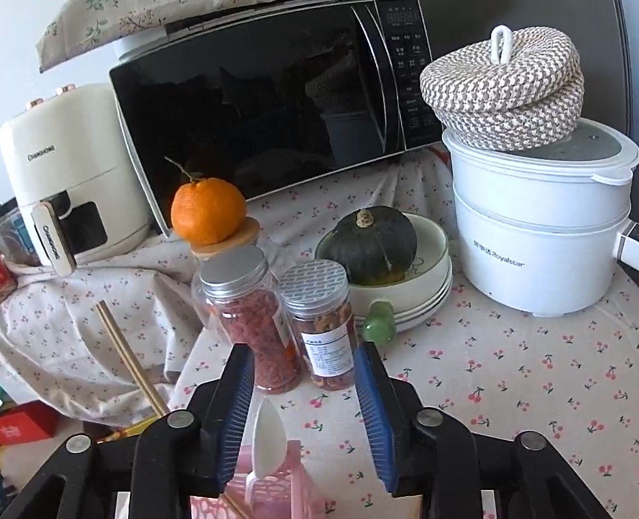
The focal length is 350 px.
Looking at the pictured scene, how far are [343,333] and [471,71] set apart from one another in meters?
0.262

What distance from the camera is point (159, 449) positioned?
0.063 meters

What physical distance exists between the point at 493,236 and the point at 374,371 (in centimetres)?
27.3

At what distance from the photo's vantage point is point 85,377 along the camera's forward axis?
48.8 centimetres

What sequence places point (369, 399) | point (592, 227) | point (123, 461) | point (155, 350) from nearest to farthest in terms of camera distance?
point (123, 461)
point (369, 399)
point (592, 227)
point (155, 350)

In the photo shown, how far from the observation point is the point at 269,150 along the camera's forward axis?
454mm

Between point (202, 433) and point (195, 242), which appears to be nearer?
point (202, 433)

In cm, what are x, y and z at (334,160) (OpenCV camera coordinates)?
(2.1, -14.1, 48.8)

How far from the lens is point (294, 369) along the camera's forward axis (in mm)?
333

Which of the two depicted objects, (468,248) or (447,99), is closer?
(447,99)

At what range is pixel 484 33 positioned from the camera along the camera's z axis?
1.596 feet

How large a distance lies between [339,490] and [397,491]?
22.1 centimetres

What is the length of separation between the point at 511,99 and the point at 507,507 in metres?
0.267

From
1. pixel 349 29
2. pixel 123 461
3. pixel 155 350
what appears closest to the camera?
pixel 123 461

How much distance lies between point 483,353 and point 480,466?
292 millimetres

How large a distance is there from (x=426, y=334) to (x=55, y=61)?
514mm

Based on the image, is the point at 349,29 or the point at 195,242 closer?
the point at 195,242

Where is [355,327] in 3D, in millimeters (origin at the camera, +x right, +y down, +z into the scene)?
(32, 61, 309)

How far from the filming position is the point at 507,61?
0.262 metres

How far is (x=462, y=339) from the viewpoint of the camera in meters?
0.341

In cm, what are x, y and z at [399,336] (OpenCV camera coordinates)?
(8.7, 8.3, 36.7)

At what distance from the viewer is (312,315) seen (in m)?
0.275

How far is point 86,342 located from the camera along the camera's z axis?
466mm
